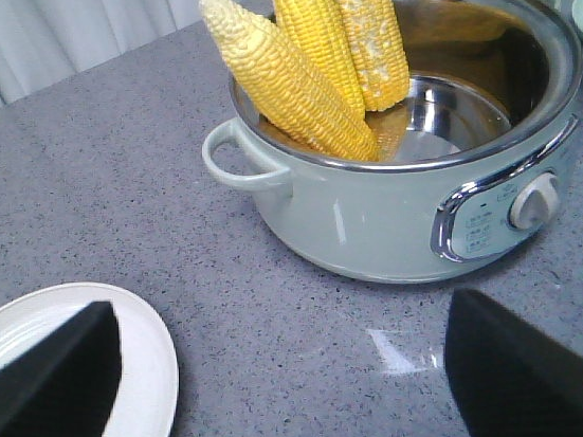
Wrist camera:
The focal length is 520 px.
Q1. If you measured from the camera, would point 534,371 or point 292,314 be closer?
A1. point 534,371

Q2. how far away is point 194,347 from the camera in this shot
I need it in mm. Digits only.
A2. 393

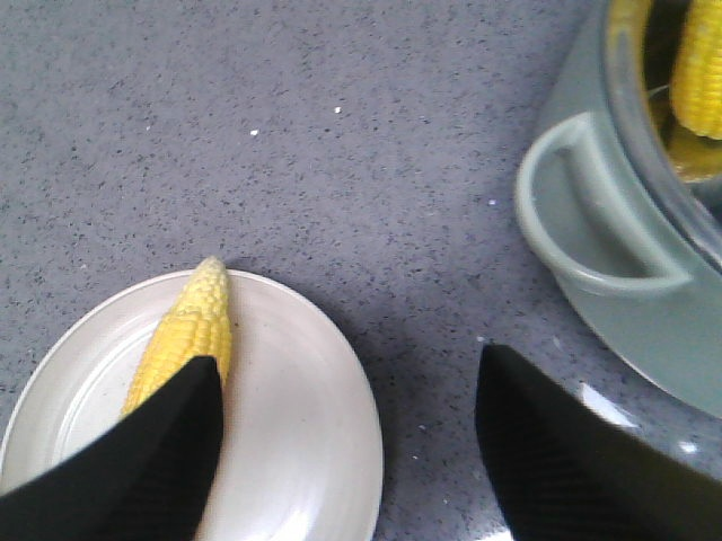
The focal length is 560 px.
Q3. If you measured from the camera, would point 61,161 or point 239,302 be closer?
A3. point 239,302

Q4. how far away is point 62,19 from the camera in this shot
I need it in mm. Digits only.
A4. 428

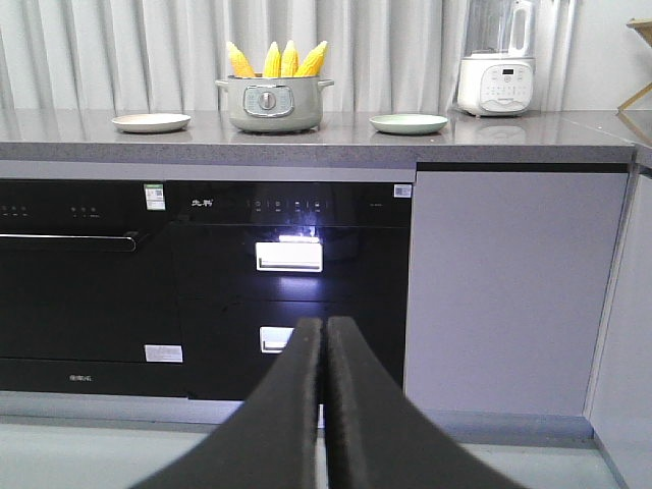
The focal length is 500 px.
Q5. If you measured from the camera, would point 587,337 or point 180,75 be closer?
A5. point 587,337

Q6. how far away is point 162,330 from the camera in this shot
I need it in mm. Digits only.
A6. 1327

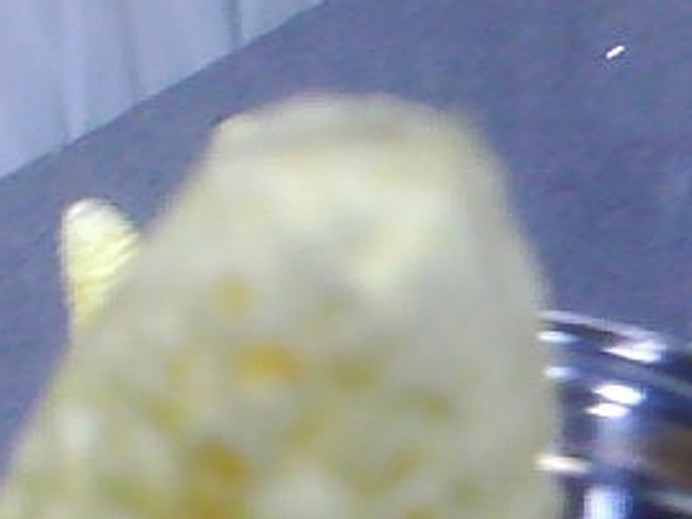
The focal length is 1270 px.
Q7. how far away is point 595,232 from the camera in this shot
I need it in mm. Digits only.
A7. 622

